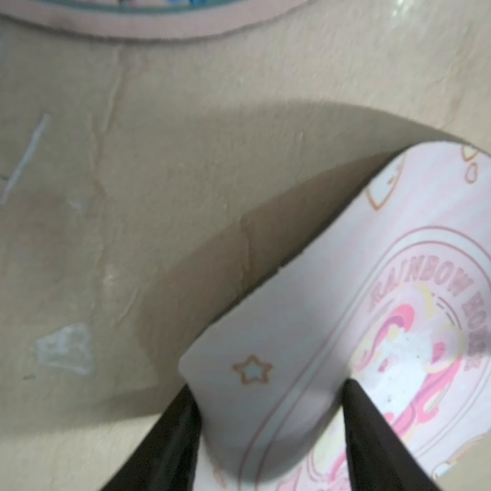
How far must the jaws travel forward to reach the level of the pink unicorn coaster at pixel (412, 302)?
around 1.1 cm
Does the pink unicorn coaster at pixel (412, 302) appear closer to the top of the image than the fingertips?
yes
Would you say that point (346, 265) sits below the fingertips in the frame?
no
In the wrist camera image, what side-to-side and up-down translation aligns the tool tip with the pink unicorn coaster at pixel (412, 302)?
right by 4.3 cm / up by 2.9 cm
